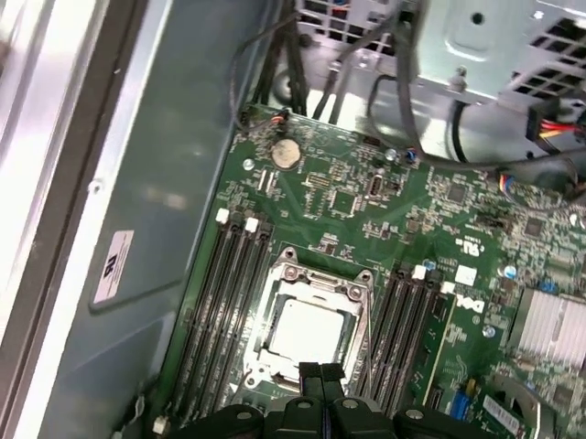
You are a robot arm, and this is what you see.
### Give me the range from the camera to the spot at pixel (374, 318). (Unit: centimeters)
25.2 centimeters

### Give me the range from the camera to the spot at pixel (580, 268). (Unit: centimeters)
24.9 centimeters

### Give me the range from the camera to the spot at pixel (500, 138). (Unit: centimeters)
26.7 centimeters

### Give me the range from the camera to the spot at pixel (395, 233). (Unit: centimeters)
25.4 centimeters

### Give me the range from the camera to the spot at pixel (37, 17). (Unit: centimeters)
28.5 centimeters

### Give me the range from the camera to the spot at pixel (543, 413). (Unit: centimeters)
18.3 centimeters

